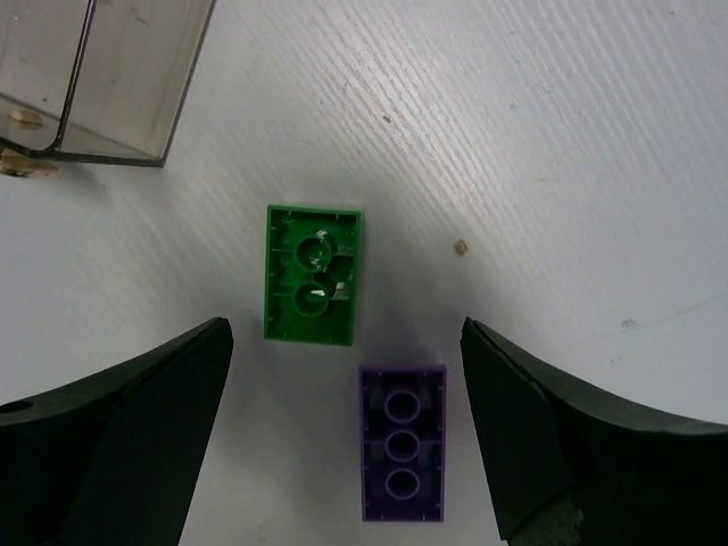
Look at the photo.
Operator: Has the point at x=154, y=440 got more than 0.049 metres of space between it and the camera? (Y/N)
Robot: Y.
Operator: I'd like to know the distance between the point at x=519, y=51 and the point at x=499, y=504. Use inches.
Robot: Estimated: 5.8 inches.
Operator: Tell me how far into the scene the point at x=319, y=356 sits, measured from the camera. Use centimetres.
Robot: I'd say 18.3 centimetres.
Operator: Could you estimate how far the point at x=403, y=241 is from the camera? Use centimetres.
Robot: Approximately 17.2 centimetres.
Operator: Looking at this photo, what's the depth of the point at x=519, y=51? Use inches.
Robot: Depth: 6.2 inches.
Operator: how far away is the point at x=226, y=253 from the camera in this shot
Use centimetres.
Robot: Somewhere near 17.6 centimetres.
